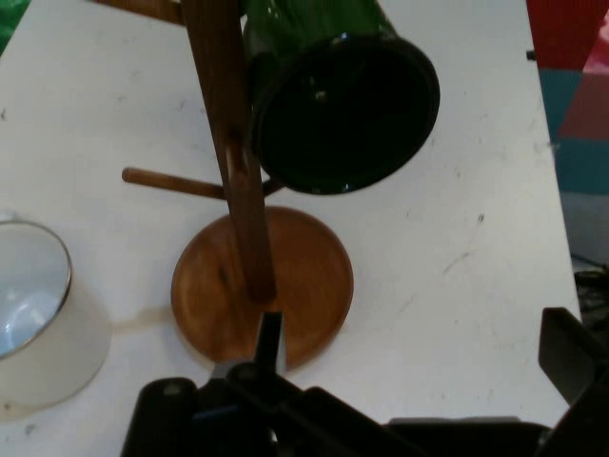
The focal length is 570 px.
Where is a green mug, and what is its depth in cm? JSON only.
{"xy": [345, 94], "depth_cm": 33.8}
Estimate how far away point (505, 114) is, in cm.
57.6
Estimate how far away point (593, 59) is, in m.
0.937
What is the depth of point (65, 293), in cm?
37.4
